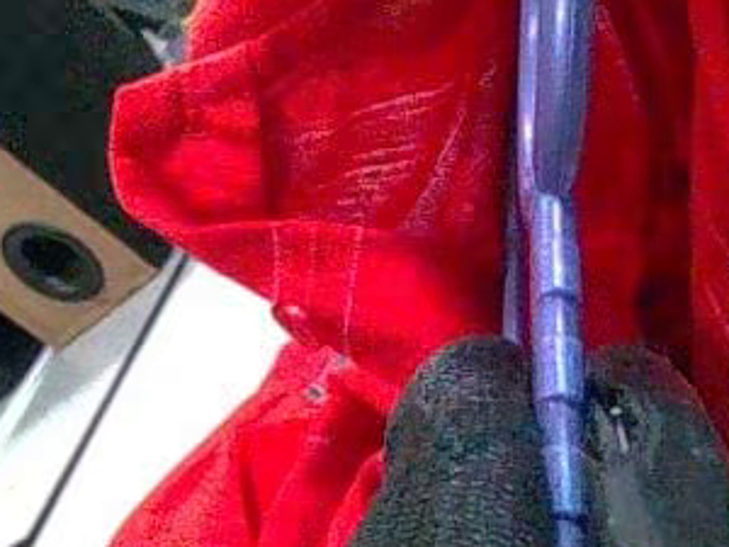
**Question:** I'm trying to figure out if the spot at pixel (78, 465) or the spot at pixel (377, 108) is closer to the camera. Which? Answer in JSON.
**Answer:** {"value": "spot at pixel (377, 108)"}

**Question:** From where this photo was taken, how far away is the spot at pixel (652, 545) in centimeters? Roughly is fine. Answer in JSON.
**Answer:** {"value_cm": 6}

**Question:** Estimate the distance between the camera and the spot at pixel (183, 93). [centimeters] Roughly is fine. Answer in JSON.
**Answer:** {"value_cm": 16}

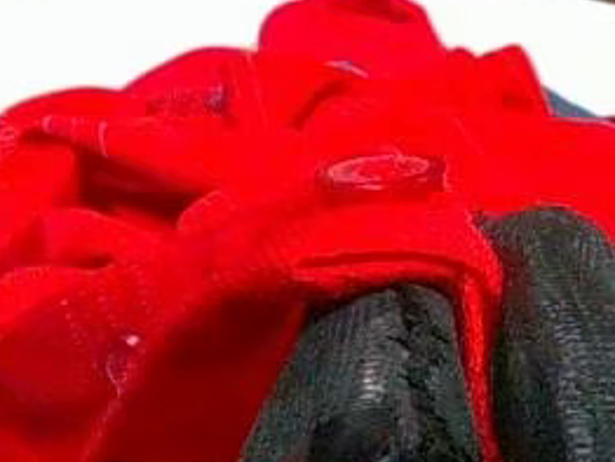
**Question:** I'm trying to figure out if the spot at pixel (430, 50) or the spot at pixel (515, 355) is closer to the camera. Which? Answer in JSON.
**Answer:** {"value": "spot at pixel (515, 355)"}

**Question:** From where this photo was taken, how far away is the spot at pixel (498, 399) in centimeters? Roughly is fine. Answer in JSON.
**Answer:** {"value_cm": 7}

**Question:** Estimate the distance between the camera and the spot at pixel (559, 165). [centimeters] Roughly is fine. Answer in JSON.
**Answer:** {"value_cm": 36}

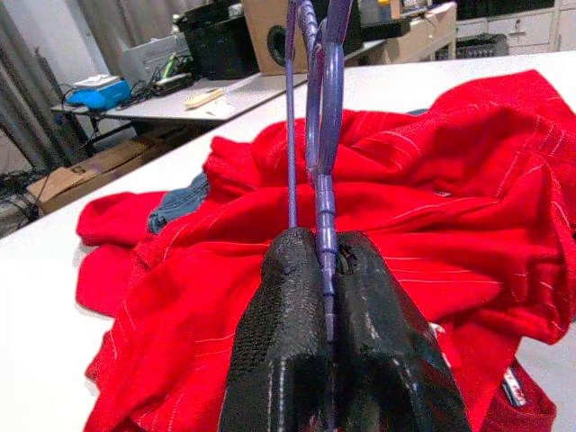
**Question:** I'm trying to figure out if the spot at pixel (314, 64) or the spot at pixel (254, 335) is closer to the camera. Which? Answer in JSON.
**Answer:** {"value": "spot at pixel (254, 335)"}

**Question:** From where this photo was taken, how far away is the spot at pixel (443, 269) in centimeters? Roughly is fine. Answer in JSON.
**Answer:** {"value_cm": 18}

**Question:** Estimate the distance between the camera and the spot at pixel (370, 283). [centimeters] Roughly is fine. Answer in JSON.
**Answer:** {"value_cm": 7}

